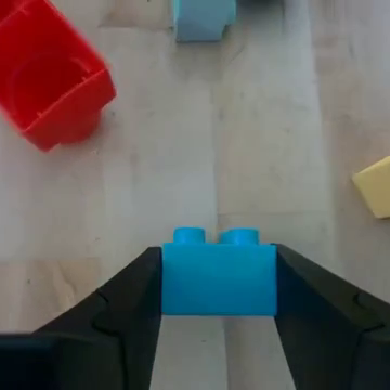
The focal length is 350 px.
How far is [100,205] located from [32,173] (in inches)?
1.11

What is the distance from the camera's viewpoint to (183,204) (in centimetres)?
13.3

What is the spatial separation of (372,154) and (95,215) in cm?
11.3

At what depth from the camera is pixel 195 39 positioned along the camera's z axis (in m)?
0.143

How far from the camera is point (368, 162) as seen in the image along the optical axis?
0.472 feet

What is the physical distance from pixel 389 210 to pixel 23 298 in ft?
0.443

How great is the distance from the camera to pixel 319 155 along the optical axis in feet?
0.466

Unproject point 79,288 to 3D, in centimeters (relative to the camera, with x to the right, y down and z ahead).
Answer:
(-4.1, 3.3, 12.3)

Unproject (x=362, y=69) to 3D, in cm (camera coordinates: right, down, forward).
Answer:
(7.1, -5.3, 15.1)

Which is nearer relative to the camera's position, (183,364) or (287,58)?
(183,364)

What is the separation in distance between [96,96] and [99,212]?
43 millimetres

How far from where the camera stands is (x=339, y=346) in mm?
64

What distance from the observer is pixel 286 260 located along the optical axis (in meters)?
0.092

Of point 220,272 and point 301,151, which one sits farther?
point 301,151

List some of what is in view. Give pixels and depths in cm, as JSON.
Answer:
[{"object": "small cyan brick", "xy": [219, 278], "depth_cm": 9.2}]

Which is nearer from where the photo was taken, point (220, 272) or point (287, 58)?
point (220, 272)

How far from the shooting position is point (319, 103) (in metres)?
0.146

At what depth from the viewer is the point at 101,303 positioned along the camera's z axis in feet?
0.223
